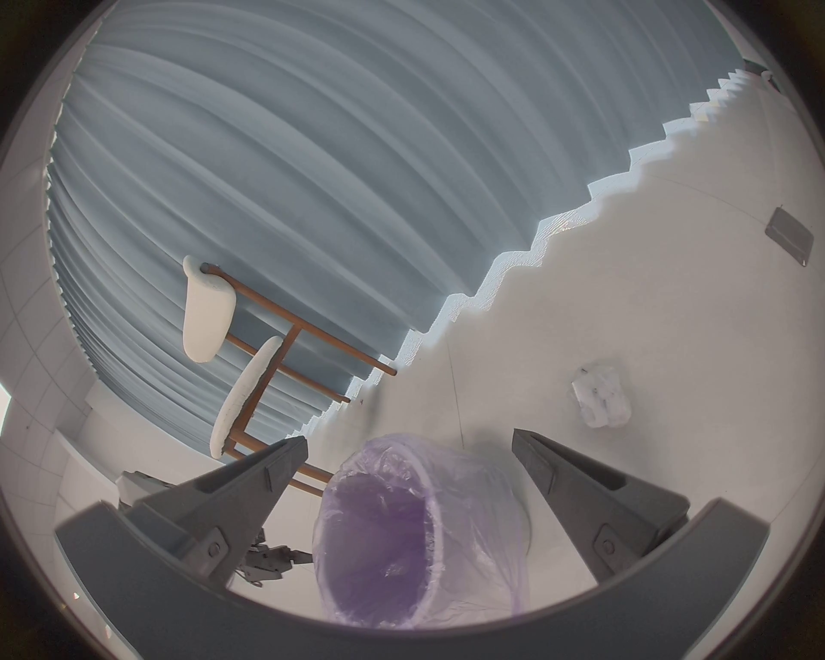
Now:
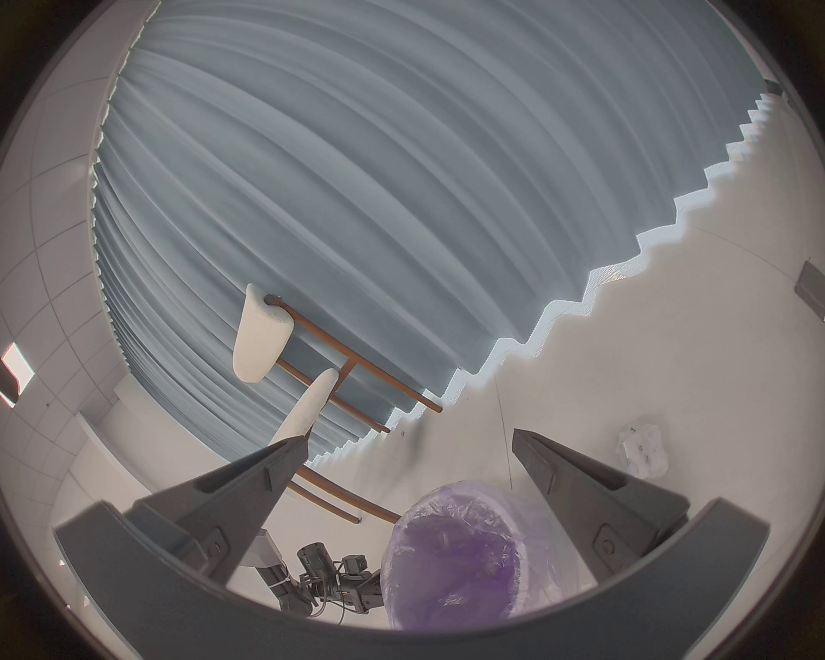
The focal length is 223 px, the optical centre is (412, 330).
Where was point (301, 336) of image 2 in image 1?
[247, 307]
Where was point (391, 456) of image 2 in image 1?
[351, 425]
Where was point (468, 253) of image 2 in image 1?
[406, 203]
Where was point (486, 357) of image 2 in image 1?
[436, 315]
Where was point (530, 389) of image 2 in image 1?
[479, 343]
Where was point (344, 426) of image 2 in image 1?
[305, 400]
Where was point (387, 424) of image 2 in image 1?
[347, 394]
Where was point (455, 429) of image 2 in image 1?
[409, 390]
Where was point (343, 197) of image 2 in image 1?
[277, 156]
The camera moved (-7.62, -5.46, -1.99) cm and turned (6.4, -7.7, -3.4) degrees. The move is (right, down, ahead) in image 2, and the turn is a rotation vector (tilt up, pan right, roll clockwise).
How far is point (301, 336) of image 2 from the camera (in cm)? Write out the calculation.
Same point in image 1: (247, 307)
Lens distortion: too large to triangulate
Depth by eye: about 80.2 cm
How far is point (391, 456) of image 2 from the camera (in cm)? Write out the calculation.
Same point in image 1: (351, 425)
Lens distortion: too large to triangulate
Depth by eye: about 87.0 cm
